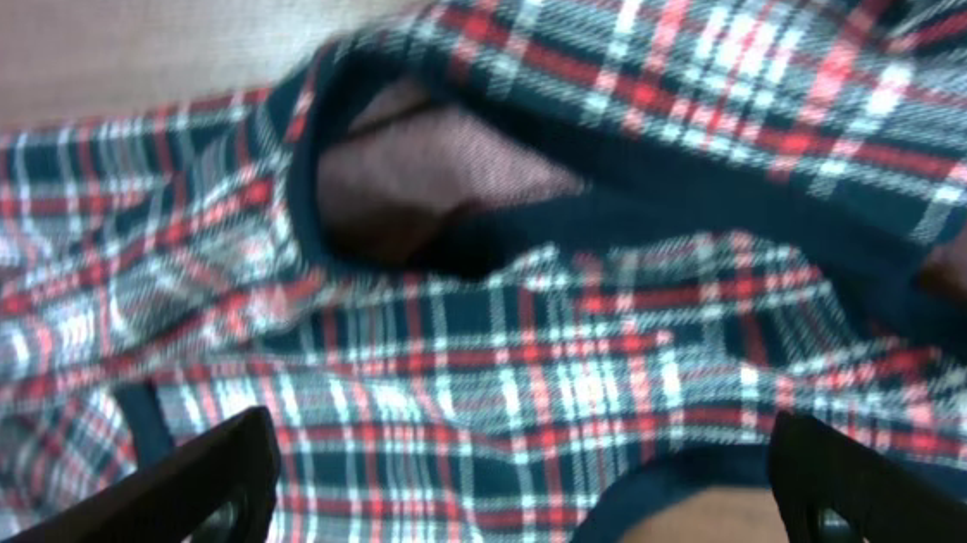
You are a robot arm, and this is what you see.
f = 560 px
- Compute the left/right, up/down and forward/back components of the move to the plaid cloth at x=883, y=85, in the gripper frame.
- 8.2 cm right, then 4.8 cm up, then 6.2 cm forward
